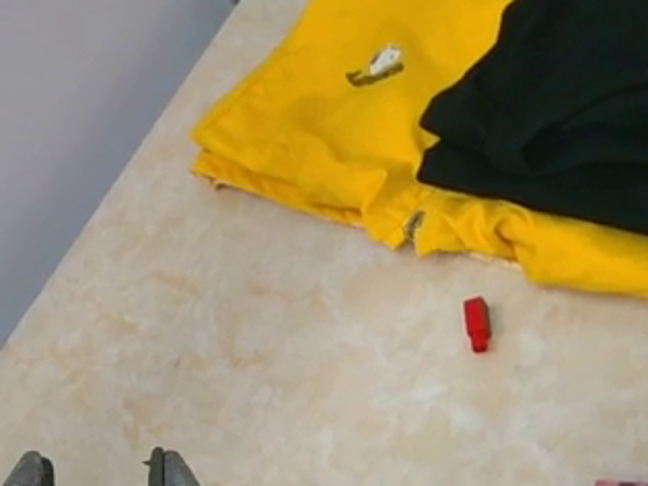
What is the Euclidean distance between pixel 400,307 and pixel 77,73, in centimetres?
42.9
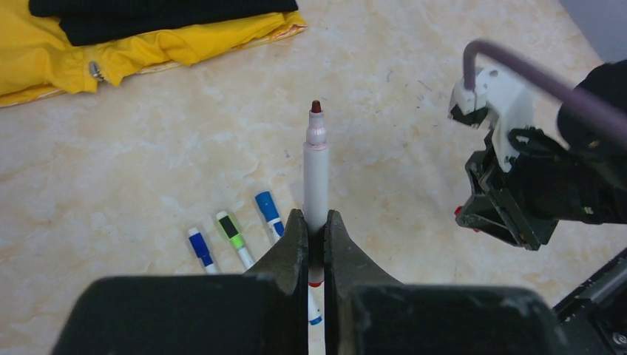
What is the Euclidean distance between pixel 346,183 and pixel 87,159, in centimetres?
27.4
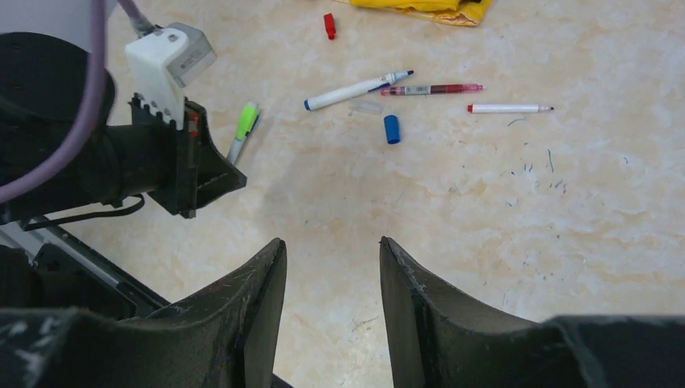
What is the Euclidean distance between pixel 544,265 and pixel 85,271, in centimetres?
56.9
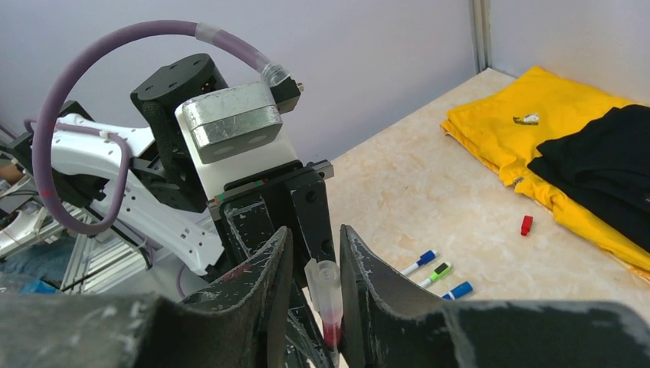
What is the Euclidean distance between pixel 473,219 and pixel 333,90, in centimetres?
43.8
